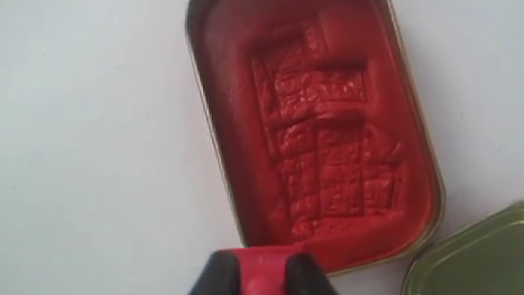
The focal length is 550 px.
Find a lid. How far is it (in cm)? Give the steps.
Position in the image: (314, 112)
Edges: (215, 138), (410, 83)
Size in the image = √((410 − 215)² + (138 − 83)²) = 203 px
True size ≈ 8.0 cm
Depth = focal length × true size ÷ size in the image = 550 × 8.0 ÷ 203 = 21.7 cm
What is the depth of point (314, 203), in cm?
21.7
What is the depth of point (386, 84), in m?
0.217
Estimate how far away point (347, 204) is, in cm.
21.6
